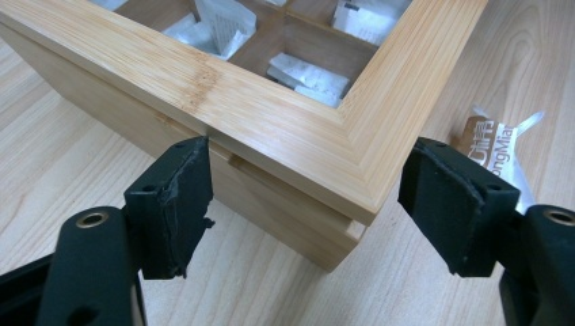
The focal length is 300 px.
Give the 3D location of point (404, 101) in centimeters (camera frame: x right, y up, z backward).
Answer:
(3.6, 1.9, -9.0)

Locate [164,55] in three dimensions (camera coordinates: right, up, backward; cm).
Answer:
(-4.3, 3.8, -10.3)

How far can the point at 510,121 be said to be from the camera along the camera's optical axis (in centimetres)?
20.2

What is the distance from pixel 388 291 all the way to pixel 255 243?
75mm

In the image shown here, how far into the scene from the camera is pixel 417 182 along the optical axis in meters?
0.092

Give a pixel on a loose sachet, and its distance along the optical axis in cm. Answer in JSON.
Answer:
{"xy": [498, 146], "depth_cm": 16.4}

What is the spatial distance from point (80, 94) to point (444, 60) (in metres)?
0.191

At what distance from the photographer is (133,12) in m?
0.151

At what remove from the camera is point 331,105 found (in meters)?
0.141

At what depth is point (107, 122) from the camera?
7.54 inches

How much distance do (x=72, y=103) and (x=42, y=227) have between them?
0.093m

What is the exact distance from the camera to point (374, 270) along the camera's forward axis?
0.159 meters

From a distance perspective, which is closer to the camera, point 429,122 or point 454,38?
point 454,38

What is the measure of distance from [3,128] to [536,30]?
41.8cm

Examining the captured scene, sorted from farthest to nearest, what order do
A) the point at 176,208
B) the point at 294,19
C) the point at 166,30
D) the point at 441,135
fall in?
1. the point at 441,135
2. the point at 166,30
3. the point at 294,19
4. the point at 176,208

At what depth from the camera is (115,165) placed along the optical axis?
0.190m

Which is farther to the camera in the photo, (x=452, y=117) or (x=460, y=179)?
(x=452, y=117)

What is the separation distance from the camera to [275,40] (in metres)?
0.146
